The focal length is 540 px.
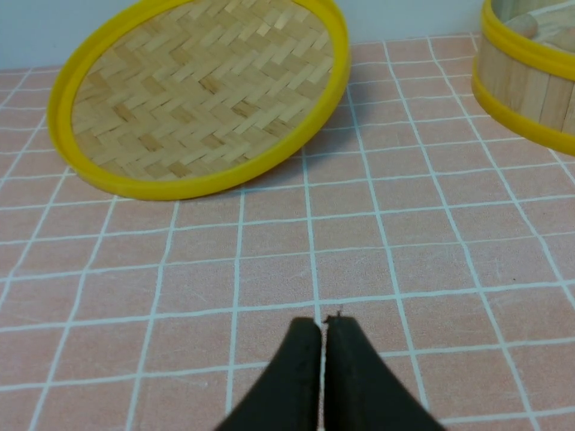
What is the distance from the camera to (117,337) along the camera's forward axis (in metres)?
0.306

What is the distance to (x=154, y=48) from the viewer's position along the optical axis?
1.708 feet

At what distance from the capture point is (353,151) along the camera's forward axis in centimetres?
43.4

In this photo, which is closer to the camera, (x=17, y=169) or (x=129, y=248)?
(x=129, y=248)

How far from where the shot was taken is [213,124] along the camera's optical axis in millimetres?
456

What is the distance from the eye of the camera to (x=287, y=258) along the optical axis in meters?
0.344

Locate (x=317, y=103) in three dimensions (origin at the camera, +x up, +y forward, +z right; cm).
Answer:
(8.4, 40.8, 2.3)

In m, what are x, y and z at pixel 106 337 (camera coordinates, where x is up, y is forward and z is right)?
(-0.069, 0.307, -0.101)

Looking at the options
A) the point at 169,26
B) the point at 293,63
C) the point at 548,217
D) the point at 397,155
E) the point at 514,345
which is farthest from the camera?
the point at 169,26

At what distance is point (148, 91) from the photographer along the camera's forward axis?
0.494 m

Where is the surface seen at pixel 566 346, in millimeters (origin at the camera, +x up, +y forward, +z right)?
(-68, 276, 145)

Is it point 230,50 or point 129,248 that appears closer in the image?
point 129,248

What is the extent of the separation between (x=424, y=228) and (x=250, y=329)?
5.34 inches

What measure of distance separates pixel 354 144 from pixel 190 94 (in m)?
0.156

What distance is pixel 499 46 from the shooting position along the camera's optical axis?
1.392 feet

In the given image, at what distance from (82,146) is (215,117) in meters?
0.109

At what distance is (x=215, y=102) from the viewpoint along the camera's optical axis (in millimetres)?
475

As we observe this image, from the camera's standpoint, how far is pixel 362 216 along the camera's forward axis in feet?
1.216

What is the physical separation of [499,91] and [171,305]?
310 mm

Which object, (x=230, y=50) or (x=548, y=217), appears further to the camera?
(x=230, y=50)

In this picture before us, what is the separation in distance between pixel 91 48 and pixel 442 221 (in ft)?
1.183

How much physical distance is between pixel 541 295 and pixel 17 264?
325 millimetres

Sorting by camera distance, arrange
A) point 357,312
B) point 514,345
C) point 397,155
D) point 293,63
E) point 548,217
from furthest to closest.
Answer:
point 293,63 → point 397,155 → point 548,217 → point 357,312 → point 514,345
